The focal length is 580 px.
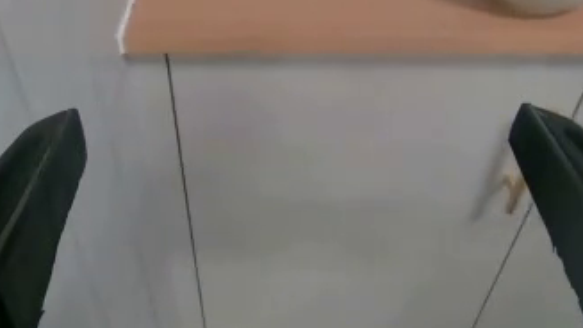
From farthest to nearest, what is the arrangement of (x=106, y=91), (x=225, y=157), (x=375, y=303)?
(x=375, y=303), (x=225, y=157), (x=106, y=91)

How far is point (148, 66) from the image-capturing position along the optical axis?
1.658 ft

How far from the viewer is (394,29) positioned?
0.492 metres

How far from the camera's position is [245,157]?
0.596 metres

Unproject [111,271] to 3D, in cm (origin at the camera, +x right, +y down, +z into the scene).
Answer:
(-14.5, 8.6, 45.7)

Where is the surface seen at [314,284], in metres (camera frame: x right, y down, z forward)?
(0.029, 0.159, 0.776)

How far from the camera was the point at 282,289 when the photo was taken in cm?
78.2

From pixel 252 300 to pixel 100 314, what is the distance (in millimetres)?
381

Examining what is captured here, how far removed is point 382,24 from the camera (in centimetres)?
49.9

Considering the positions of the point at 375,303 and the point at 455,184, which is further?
the point at 375,303

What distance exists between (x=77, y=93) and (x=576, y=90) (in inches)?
17.68

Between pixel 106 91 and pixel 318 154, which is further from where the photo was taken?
pixel 318 154

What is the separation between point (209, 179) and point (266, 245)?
13.5 centimetres

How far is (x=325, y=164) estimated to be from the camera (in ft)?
2.010

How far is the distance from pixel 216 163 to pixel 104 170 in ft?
0.587

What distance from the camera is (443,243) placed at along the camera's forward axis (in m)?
0.725

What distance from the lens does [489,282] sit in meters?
0.797

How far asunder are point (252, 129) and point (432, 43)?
0.612 feet

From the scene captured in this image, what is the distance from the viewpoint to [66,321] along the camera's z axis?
364 millimetres

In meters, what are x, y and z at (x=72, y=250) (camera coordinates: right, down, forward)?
(-0.142, 0.056, 0.368)

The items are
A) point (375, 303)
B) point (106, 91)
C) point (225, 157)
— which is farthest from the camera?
point (375, 303)

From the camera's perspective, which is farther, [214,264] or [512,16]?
[214,264]

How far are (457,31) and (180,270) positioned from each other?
0.442 metres
